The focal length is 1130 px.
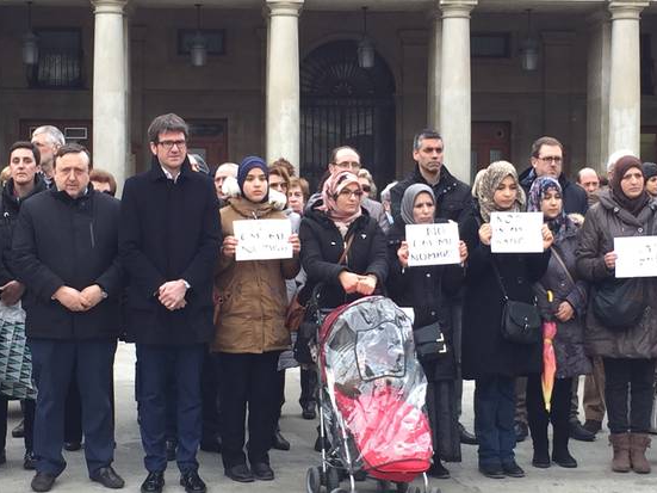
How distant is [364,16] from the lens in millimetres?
24058

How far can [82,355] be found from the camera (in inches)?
304

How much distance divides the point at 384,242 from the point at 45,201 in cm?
231

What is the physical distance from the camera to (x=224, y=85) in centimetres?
2485

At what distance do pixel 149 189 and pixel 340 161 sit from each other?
214 centimetres

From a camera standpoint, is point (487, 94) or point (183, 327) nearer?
point (183, 327)

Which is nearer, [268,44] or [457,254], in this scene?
[457,254]

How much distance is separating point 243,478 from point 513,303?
7.39 ft

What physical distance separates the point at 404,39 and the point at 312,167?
137 inches

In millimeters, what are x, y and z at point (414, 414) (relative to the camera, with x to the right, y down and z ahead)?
(535, 1047, 7031)

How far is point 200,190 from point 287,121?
12766 millimetres

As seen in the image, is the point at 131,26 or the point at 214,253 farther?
the point at 131,26

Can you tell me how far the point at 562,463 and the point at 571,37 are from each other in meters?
18.2

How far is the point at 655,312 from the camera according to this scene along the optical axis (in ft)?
26.8

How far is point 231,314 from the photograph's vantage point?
25.6 feet

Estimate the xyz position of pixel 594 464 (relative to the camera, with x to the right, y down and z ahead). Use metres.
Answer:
(2.02, 1.66, 8.59)

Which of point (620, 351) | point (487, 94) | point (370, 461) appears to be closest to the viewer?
point (370, 461)

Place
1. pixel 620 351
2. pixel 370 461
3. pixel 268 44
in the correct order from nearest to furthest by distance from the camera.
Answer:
pixel 370 461, pixel 620 351, pixel 268 44

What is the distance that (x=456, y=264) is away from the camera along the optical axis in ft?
26.0

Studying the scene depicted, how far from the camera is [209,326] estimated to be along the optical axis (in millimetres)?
7616

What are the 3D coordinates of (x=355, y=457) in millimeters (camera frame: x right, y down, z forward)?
(170, 1308, 7003)

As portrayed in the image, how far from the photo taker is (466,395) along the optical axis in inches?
450

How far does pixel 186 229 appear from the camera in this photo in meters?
7.53
